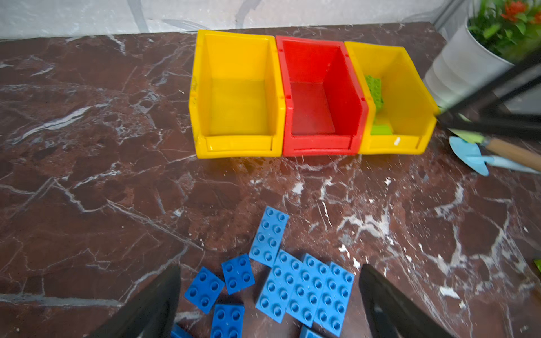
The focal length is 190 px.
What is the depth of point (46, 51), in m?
0.34
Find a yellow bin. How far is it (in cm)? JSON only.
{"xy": [406, 114], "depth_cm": 33.6}
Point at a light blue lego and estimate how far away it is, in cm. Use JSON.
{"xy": [275, 295], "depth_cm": 21.7}
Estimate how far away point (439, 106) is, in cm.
40.9
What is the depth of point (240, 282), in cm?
21.8
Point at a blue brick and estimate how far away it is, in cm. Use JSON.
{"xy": [265, 245], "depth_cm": 23.7}
